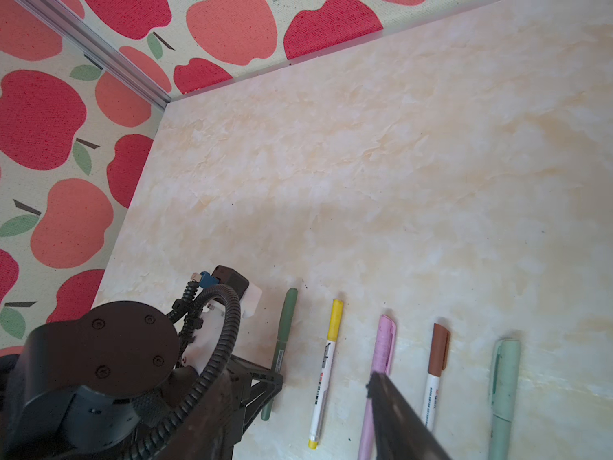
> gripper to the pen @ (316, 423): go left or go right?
right
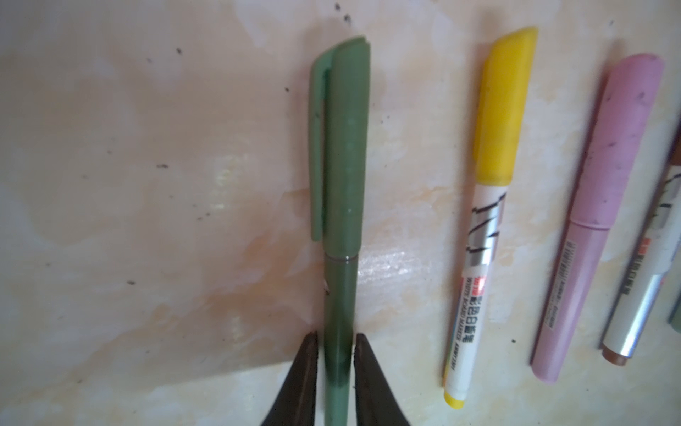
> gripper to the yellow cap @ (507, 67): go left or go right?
right
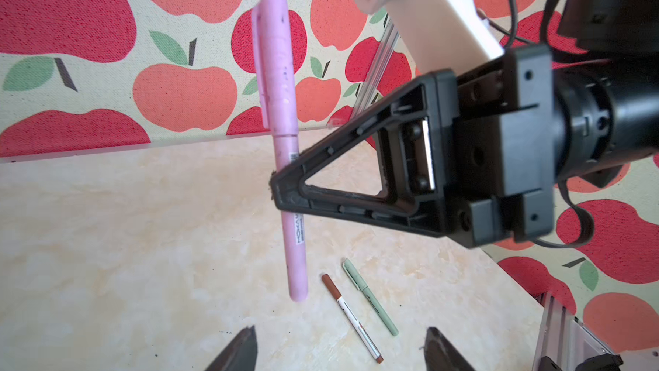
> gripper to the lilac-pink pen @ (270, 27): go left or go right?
left
